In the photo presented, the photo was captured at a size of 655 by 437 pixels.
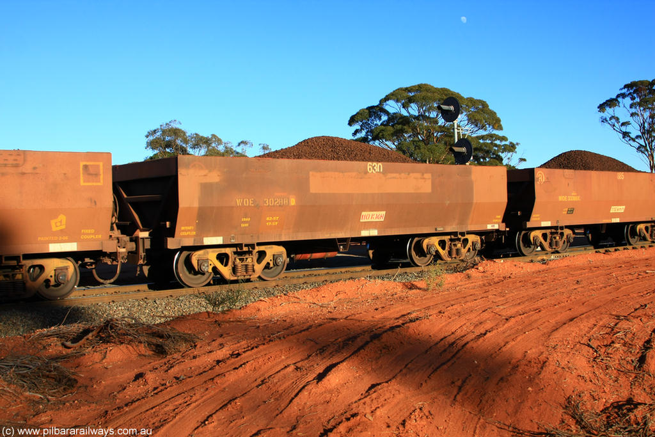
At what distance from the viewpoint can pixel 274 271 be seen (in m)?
12.5

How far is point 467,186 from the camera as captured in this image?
14617 mm

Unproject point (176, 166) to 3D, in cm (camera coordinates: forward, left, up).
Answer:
(1032, 304, 104)

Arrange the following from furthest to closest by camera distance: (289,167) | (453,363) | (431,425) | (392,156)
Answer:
(392,156) → (289,167) → (453,363) → (431,425)

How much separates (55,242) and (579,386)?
9.08 meters

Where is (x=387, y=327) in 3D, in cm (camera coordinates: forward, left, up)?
(666, -78, -141)

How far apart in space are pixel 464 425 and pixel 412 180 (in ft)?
32.1

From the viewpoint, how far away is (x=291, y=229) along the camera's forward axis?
12078 mm

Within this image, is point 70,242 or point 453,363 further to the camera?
point 70,242

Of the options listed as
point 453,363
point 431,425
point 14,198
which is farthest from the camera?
point 14,198

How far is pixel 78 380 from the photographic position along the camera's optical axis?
17.4ft

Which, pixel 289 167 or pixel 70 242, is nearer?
pixel 70 242

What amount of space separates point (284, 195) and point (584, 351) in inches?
290

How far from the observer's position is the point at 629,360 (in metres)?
5.61

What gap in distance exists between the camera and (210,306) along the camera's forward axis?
9.41m

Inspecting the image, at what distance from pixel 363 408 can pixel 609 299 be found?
5837 millimetres

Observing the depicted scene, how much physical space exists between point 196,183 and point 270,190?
1719 millimetres

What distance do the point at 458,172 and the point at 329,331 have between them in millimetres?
9070

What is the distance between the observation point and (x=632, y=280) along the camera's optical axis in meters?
10.2

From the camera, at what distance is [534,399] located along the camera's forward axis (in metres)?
4.69

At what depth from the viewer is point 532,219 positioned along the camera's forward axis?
16.6 metres

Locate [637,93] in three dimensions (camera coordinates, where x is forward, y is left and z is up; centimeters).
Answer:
(4725, -2856, 1155)
